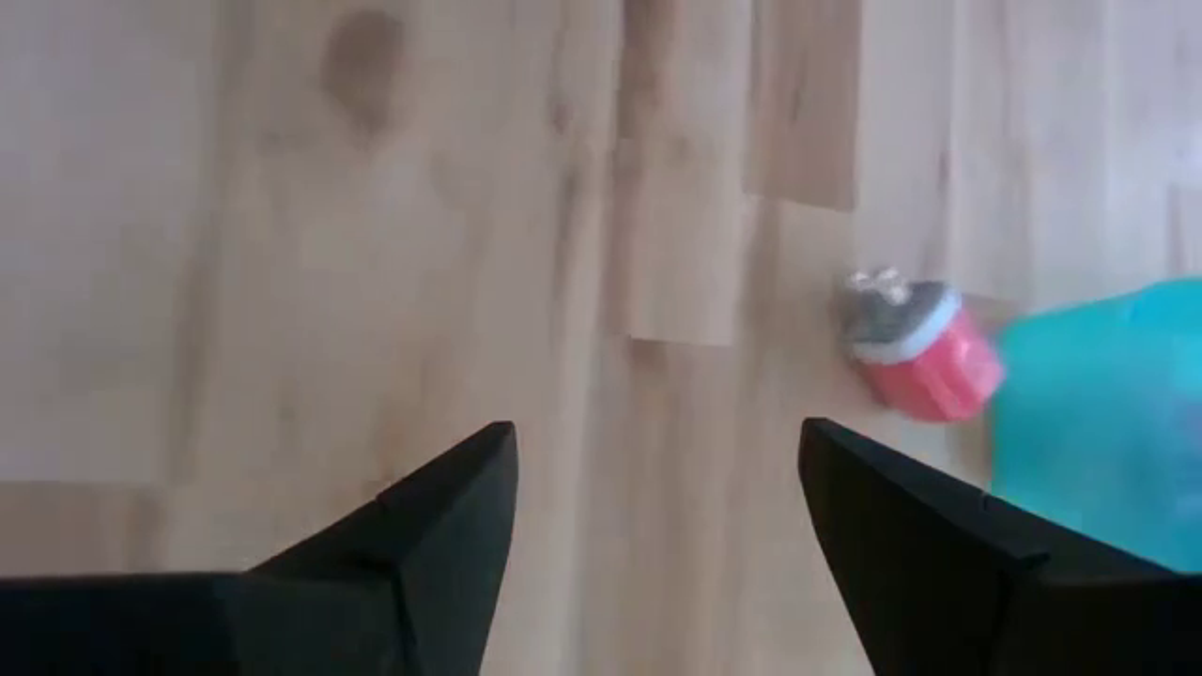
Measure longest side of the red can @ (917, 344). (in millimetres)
51
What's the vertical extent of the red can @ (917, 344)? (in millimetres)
31
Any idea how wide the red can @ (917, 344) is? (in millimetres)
33
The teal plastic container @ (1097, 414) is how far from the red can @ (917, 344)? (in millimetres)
67
